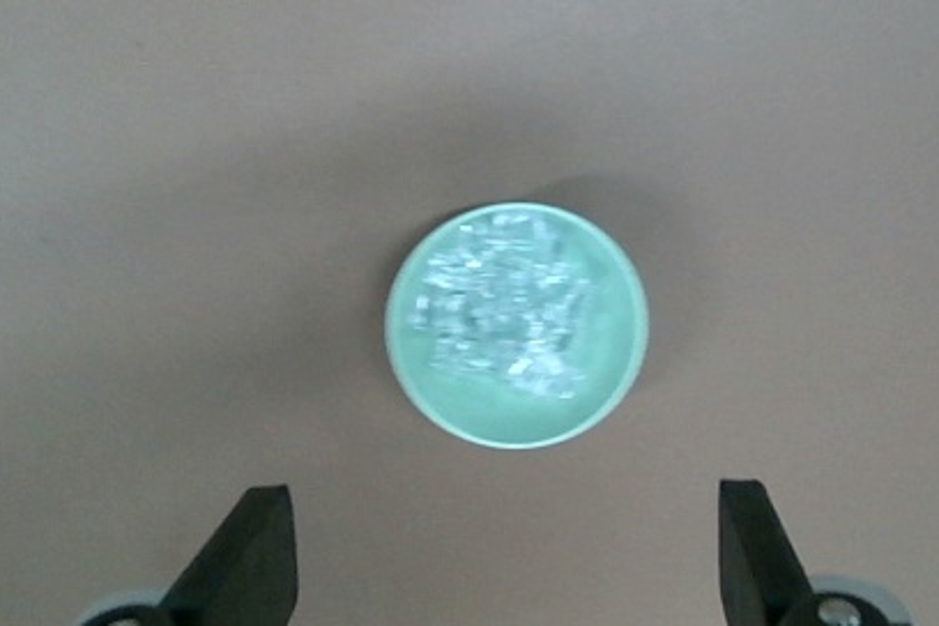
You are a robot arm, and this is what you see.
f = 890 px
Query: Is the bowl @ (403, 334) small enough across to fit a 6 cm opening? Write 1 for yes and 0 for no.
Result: 0
